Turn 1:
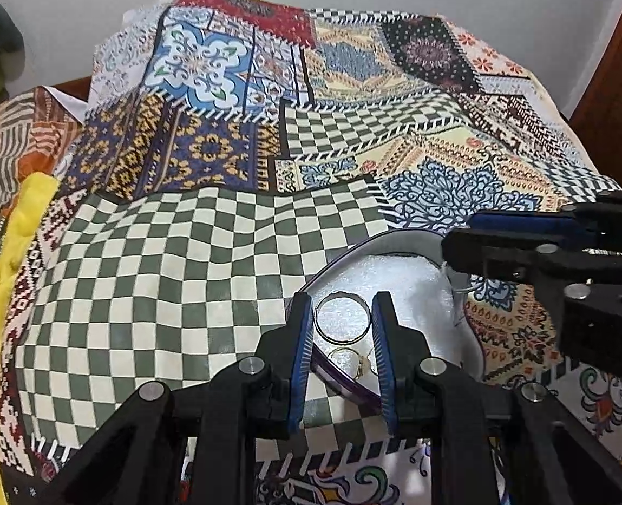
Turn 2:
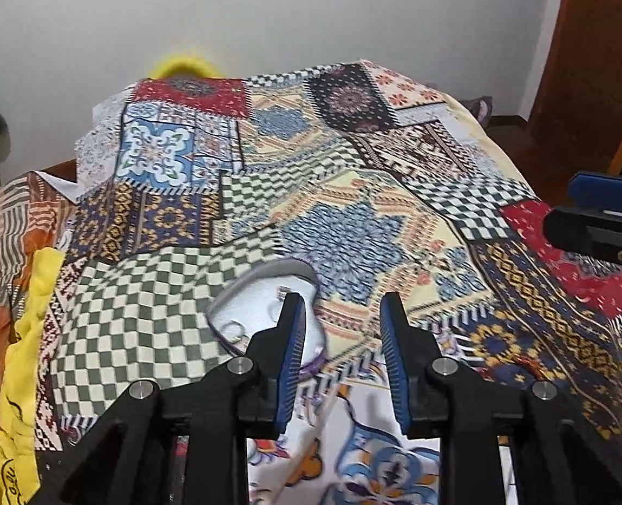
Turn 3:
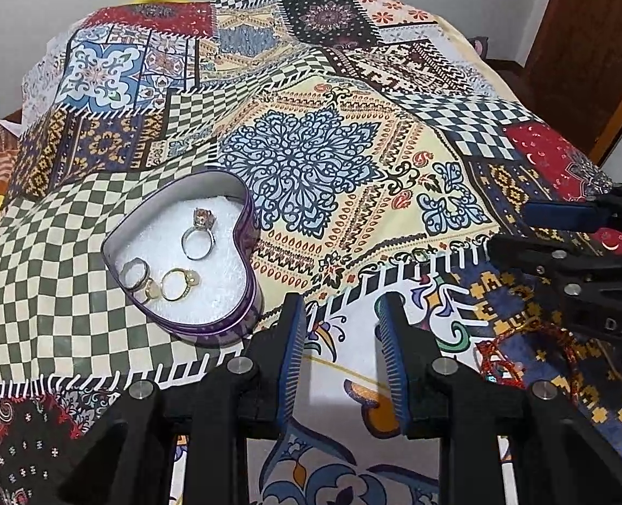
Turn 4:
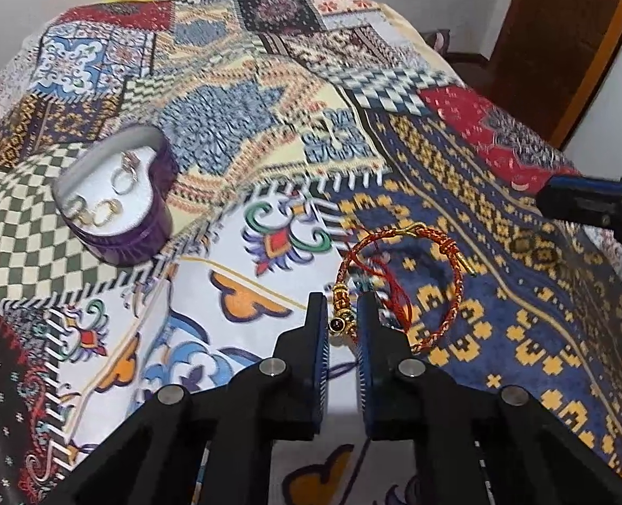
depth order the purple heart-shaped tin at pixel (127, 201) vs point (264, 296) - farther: the purple heart-shaped tin at pixel (127, 201)
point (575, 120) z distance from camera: 83.7cm
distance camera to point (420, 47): 49.2cm
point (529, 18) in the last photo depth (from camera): 122.9cm
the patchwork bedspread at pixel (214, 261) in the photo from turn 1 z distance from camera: 20.0cm
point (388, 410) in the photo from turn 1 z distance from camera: 7.5cm
